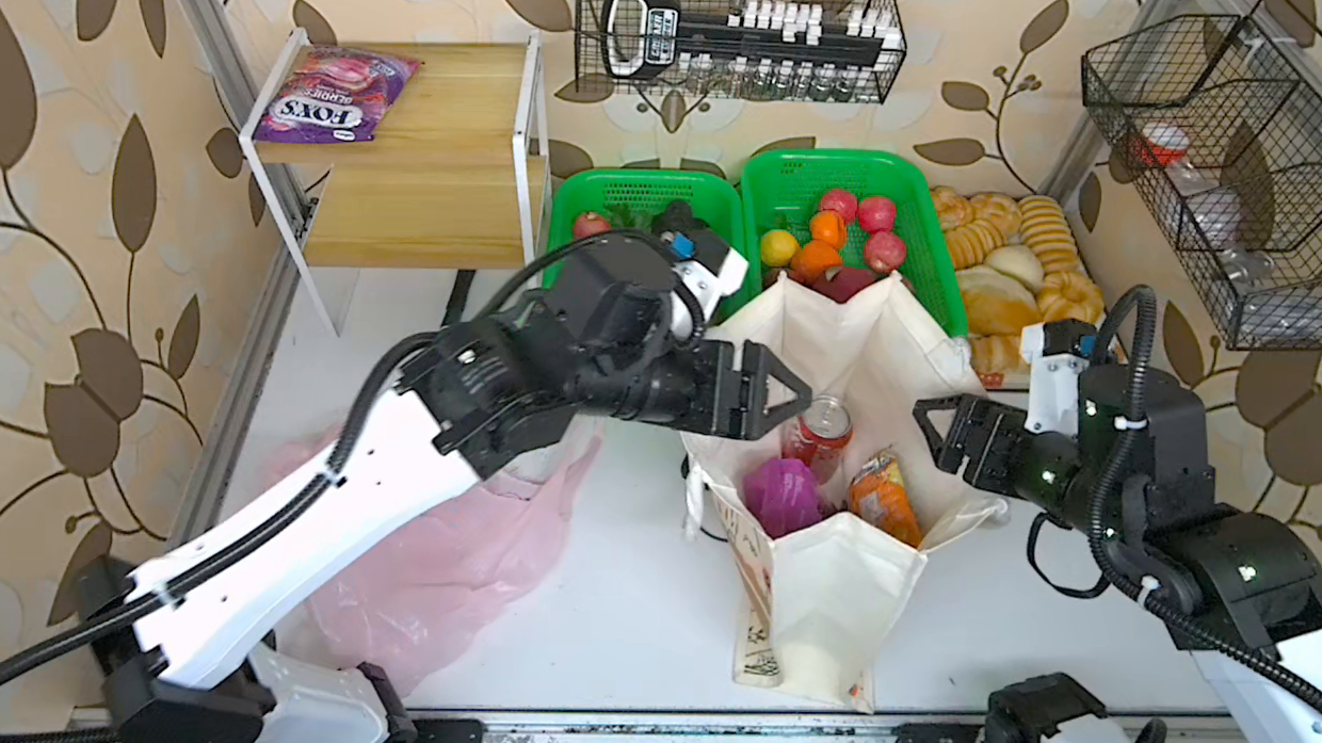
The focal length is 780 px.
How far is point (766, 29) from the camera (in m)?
0.839
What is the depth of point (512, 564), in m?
0.831
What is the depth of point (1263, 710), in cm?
42.5
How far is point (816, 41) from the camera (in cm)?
83.5
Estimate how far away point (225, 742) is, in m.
0.439
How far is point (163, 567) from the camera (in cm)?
41.8
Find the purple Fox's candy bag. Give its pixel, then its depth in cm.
(333, 94), 85.1 cm
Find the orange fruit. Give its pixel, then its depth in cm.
(828, 227), 113.8 cm
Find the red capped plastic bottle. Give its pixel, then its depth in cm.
(1162, 144), 81.8 cm
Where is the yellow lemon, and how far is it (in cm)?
(779, 246), 112.5 cm
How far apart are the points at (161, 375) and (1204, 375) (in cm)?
124.1
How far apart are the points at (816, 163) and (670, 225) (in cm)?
24.5
